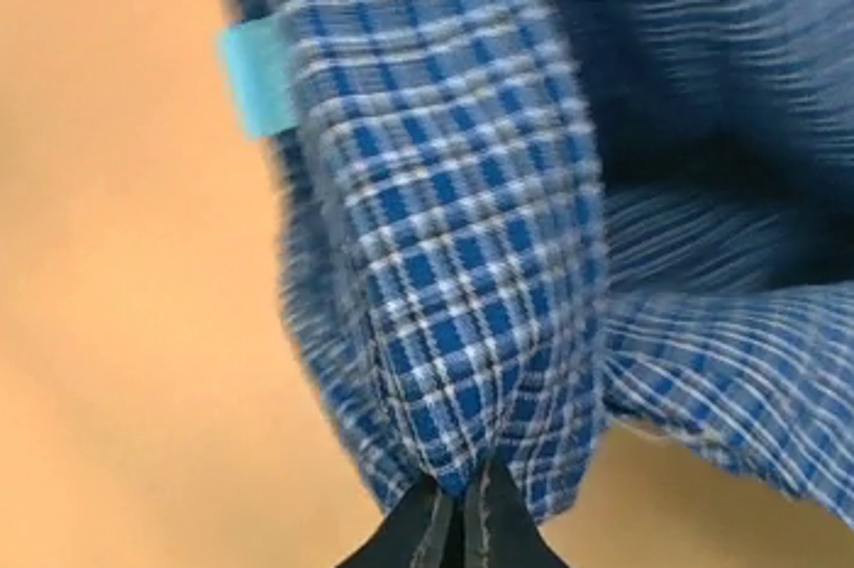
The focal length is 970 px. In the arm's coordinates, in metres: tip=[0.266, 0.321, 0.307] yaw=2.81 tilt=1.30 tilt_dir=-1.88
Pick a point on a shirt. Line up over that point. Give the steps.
Shirt: pixel (447, 227)
Where the gripper would land: (466, 482)
Gap right in the picture ≈ 0.001 m
Gap up in the picture ≈ 0.027 m
Picture right, in the arm's axes = (cos(yaw), sin(yaw)) = (cos(2.81), sin(2.81)) = (-0.946, 0.326)
Picture up, in the arm's axes = (-sin(yaw), cos(yaw)) = (-0.326, -0.946)
Move = gap right × picture right + gap up × picture up = 0.001 × (-0.946, 0.326) + 0.027 × (-0.326, -0.946) = (-0.010, -0.025) m
Goal = tip + move = (0.266, 0.321) + (-0.010, -0.025) = (0.256, 0.296) m
Distance to move = √((-0.010)² + (-0.025)²) = 0.027 m
Lined up before moving (within 0.02 m)? 0.027 ≥ 0.02, so no
